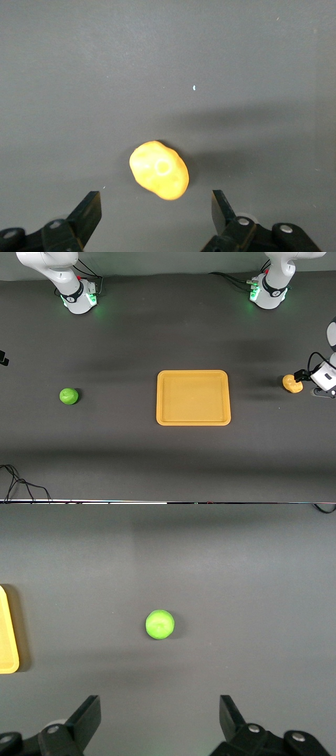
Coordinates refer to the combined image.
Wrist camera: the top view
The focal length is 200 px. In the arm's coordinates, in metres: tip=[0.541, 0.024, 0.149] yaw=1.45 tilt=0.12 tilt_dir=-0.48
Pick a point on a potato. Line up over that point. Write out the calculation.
Potato: at (158, 169)
Going straight down, the gripper lands at: (165, 155)
Error right in the image ≈ -0.009 m
Error up in the image ≈ -0.016 m
Image right, in the arm's axes = (cos(yaw), sin(yaw)) = (cos(1.45), sin(1.45)) = (0.121, 0.993)
Image up, in the arm's axes = (-sin(yaw), cos(yaw)) = (-0.993, 0.121)
Move = error right * image right + error up * image up = -0.009 * (0.121, 0.993) + (-0.016) * (-0.993, 0.121) = (0.015, -0.011) m
New position = tip + move = (0.541, 0.024) + (0.015, -0.011) = (0.556, 0.013) m
Distance to move = sqrt(0.015^2 + (-0.011)^2) = 0.019 m
Lined up before moving (within 0.02 m)? 0.019 < 0.02, so yes
